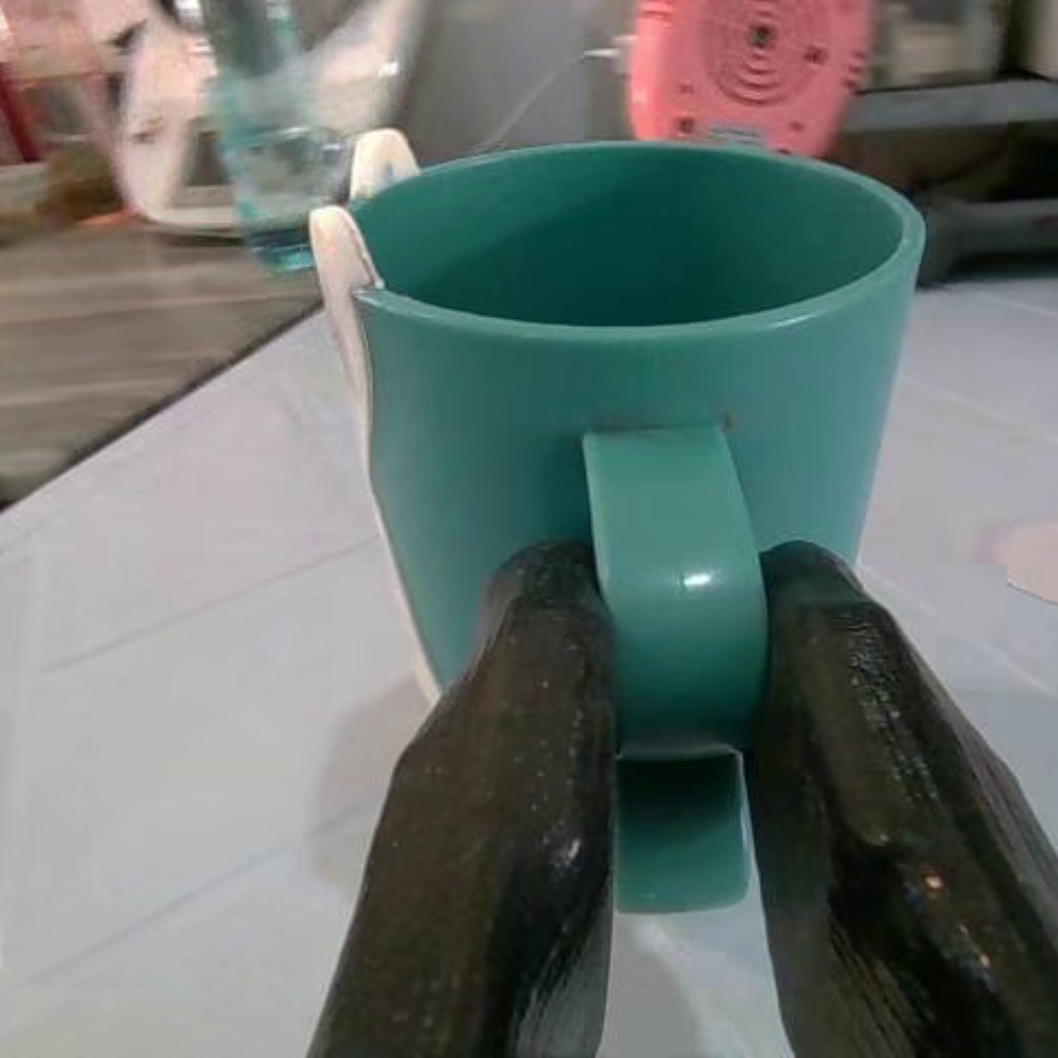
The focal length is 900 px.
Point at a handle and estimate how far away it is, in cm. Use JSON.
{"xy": [675, 541], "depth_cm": 8.2}
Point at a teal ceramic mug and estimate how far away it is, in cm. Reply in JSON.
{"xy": [624, 347], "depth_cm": 9.0}
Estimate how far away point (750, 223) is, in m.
0.16
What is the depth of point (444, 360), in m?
0.10
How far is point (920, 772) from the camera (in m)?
0.06
